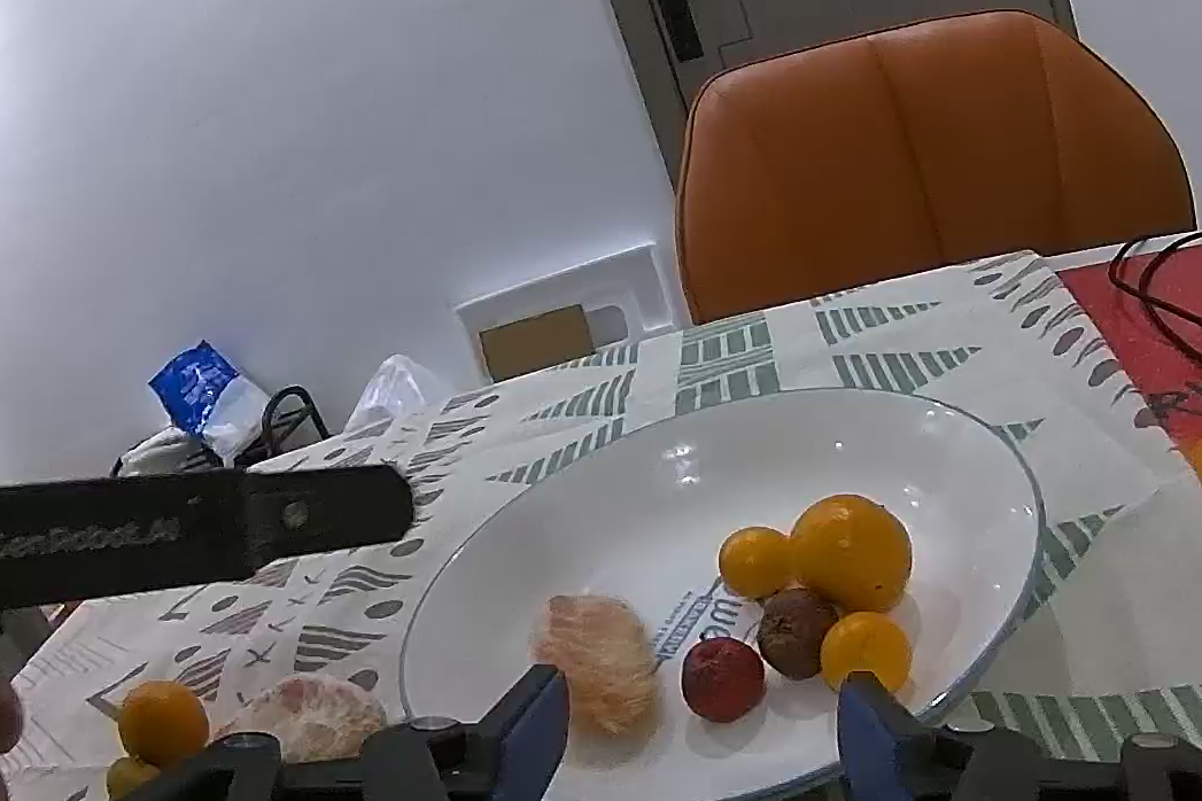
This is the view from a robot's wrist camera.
**Question:** Estimate how far the plate at (631,523) lies from the whole orange at (848,549) in the physical scene. (in cm) A rough figure will do. Number only.
**Answer:** 11

**Question:** What's nearer the camera in this picture, the plate or the whole orange at (848,549)?
**Answer:** whole orange

**Question:** How wide is the whole orange at (848,549), for grasping purposes (cm)? A rough figure will do. Number only.
**Answer:** 4

